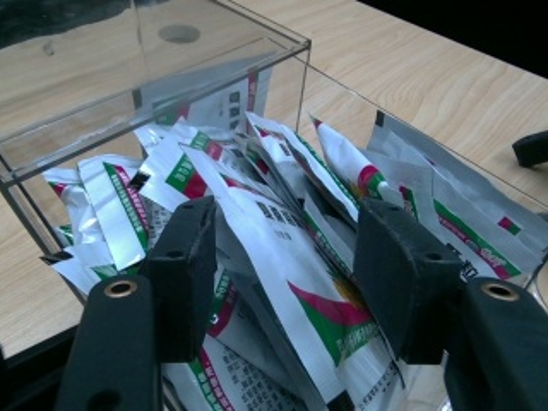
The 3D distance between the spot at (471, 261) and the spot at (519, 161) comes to two hundred eleven millimetres.
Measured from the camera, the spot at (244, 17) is two hundred eleven millimetres away.
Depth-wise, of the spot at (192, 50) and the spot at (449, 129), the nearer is the spot at (192, 50).
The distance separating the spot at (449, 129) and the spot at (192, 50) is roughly two hundred thirty millimetres.
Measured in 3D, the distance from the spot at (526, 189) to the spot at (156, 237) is two hundred eighty-six millimetres.
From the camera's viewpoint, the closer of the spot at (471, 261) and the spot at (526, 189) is the spot at (471, 261).
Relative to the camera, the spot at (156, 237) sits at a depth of one hundred thirty-three millimetres.
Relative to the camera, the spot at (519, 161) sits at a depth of three hundred ten millimetres.
